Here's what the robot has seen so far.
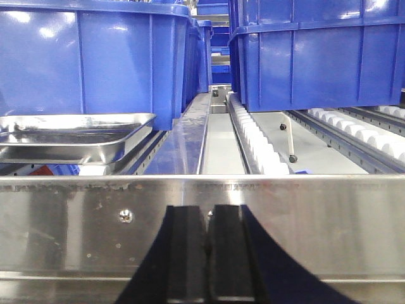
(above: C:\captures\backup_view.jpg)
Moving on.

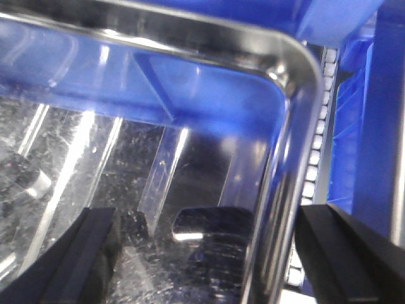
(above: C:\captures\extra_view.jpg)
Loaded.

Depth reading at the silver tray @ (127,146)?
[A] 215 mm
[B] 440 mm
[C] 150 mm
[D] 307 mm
A
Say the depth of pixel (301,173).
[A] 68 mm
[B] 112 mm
B
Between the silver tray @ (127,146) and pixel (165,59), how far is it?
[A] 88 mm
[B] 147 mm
A
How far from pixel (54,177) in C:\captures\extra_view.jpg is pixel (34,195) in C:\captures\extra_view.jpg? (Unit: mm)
16 mm
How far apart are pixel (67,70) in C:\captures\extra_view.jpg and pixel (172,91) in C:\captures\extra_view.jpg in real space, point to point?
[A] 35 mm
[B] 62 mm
B
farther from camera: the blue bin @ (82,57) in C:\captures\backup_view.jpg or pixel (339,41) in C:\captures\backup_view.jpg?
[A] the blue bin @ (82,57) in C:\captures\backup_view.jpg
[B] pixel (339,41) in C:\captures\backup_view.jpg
B
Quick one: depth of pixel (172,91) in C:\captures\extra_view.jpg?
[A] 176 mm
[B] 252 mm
A
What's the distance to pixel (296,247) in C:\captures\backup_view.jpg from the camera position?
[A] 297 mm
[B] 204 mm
B
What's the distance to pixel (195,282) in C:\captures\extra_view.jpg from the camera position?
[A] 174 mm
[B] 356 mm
A
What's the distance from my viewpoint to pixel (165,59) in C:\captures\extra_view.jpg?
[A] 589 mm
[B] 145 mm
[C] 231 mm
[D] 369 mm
B
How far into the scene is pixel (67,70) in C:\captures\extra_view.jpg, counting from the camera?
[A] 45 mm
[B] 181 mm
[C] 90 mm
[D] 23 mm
B
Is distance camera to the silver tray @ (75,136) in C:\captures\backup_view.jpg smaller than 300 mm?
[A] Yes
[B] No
B
